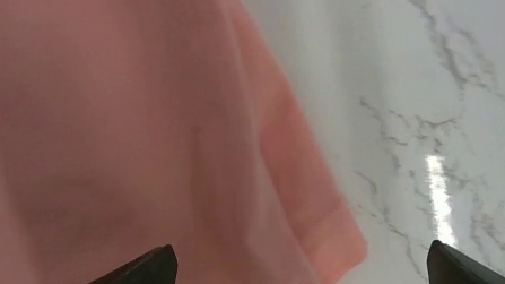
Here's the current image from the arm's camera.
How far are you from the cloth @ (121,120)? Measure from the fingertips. 0.083 m
